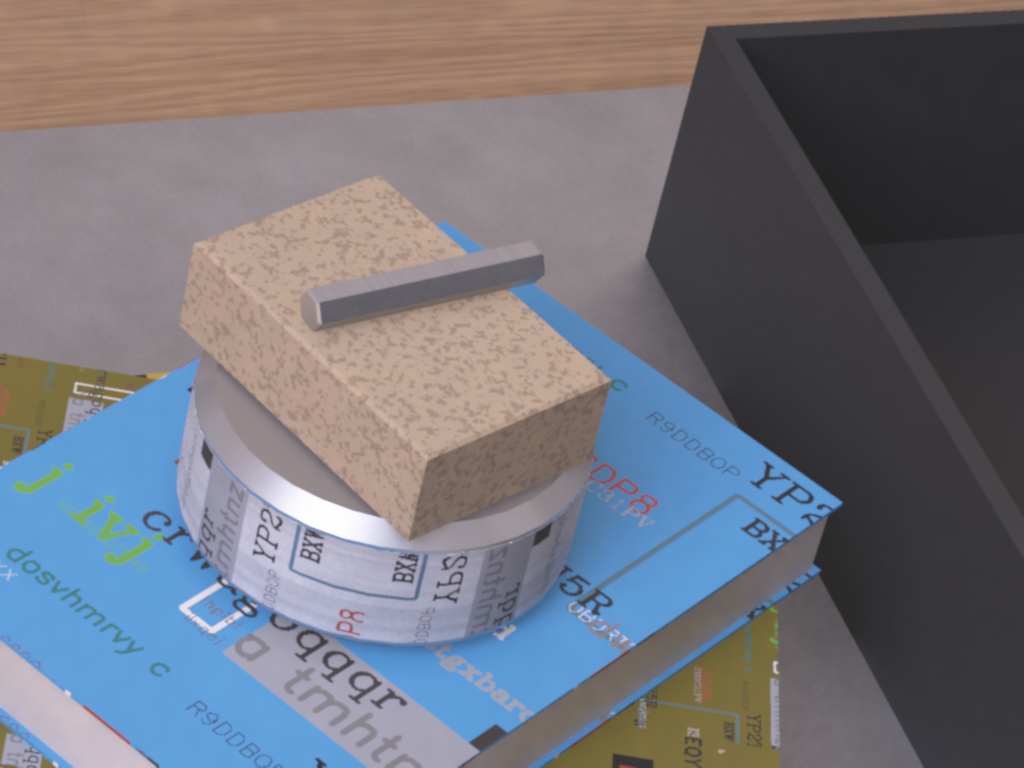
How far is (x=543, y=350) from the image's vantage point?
2.800ft

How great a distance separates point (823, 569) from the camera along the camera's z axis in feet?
3.318

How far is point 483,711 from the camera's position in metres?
0.855

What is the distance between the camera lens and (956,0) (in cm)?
272.4

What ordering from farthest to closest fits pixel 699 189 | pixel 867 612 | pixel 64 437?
1. pixel 699 189
2. pixel 867 612
3. pixel 64 437

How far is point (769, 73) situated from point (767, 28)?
1.2cm

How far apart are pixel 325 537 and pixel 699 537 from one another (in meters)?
0.103

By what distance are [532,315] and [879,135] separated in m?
0.249

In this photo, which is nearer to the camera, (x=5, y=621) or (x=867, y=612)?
(x=5, y=621)

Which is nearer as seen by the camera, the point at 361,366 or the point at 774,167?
the point at 361,366

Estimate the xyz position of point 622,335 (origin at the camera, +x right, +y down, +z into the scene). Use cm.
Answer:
(2.8, -1.2, 107.0)

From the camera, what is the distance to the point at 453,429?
32.65 inches

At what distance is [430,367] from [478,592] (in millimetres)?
49

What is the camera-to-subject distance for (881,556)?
3.220ft

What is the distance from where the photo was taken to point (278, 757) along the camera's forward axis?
2.736 ft

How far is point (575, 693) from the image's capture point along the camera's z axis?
87.2 centimetres

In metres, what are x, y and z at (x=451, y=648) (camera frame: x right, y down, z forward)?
(-0.013, 0.055, 0.867)

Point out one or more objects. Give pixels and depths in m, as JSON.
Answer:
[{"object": "box", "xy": [398, 380], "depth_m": 0.838}]
